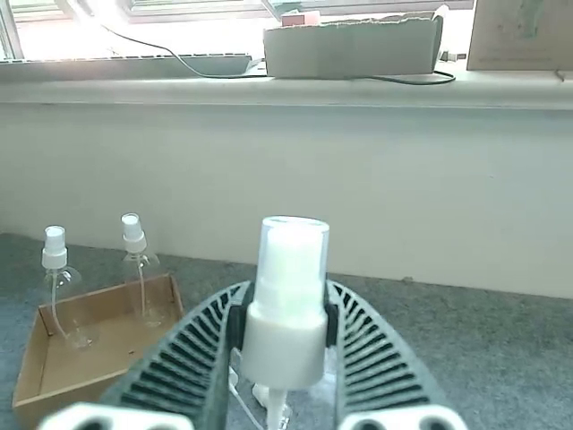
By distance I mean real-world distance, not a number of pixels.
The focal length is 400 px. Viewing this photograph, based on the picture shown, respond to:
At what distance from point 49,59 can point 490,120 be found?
52.9cm

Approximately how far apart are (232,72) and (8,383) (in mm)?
414

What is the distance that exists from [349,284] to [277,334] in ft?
1.444

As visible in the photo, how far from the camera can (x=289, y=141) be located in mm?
500

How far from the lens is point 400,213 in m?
0.508

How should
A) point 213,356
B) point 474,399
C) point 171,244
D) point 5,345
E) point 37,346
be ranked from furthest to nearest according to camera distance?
1. point 171,244
2. point 5,345
3. point 37,346
4. point 474,399
5. point 213,356

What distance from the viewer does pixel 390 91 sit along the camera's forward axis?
40.3cm

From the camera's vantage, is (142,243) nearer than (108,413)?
No

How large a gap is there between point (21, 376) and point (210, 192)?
11.69 inches

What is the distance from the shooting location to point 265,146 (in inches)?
20.12

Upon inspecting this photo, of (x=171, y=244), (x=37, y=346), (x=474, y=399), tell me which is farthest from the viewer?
(x=171, y=244)

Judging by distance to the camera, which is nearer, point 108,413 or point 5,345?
point 108,413

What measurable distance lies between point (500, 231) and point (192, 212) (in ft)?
1.348

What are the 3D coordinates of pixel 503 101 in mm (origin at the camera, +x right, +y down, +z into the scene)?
(200, -110, 392)

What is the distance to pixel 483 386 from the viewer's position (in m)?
0.391

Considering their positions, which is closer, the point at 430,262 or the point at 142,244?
the point at 142,244

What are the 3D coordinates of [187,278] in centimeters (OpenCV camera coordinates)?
(-15.6, 9.0, 57.7)

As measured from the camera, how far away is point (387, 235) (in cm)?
52.6

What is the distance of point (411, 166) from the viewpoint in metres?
0.475

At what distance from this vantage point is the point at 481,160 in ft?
1.484

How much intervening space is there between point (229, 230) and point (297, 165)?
5.97 inches

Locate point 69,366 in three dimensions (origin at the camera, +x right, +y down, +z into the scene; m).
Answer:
(-0.247, 0.164, 0.438)

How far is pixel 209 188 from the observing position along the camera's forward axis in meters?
0.564
